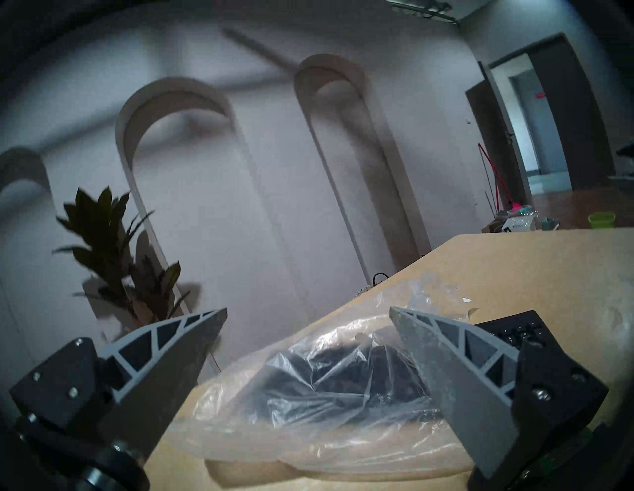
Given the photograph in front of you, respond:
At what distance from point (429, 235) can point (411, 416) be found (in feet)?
6.996

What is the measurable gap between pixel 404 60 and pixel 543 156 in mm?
2777

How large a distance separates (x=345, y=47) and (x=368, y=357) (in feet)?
7.824

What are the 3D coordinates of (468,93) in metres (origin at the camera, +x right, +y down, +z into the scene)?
(1.991, -1.915, 2.680)

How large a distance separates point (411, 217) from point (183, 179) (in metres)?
1.985

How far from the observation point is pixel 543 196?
2.904 meters

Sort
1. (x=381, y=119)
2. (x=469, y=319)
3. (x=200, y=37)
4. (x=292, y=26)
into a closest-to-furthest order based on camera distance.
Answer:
(x=469, y=319)
(x=200, y=37)
(x=292, y=26)
(x=381, y=119)

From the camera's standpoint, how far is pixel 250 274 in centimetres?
176.5

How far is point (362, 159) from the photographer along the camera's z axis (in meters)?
2.111

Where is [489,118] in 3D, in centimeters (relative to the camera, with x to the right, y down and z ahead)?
(238.1, -167.7, 281.9)

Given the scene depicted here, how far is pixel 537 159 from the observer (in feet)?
9.853

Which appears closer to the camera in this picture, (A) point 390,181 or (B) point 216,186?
(B) point 216,186

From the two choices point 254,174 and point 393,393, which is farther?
point 254,174

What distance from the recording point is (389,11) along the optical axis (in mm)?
2047

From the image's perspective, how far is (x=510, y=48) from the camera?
260.6 cm

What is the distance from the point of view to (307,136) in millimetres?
1732

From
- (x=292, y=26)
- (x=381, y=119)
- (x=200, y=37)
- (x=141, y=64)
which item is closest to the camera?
(x=141, y=64)

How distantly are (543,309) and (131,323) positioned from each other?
6.477ft

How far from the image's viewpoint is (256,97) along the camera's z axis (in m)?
1.601

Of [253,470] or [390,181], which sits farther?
[390,181]

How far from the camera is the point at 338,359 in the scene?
39.0cm

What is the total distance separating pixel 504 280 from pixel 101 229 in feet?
5.047

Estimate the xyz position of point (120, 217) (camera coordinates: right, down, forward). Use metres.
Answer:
(-0.969, -0.131, 1.104)
